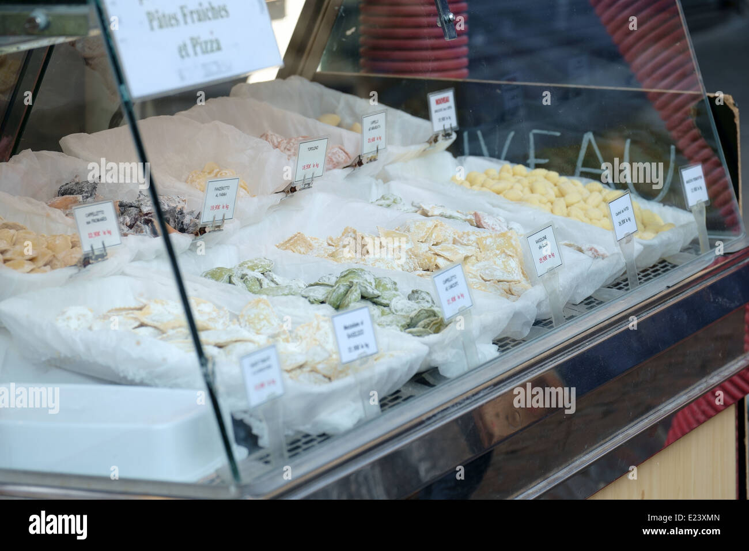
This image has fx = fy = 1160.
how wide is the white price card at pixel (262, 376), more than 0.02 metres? Yes
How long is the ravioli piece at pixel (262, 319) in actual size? Around 0.07 metres
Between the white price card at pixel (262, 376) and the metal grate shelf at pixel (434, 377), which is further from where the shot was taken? The metal grate shelf
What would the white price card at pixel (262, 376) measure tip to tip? Around 0.06 metres
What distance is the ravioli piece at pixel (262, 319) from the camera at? Around 1.43 metres
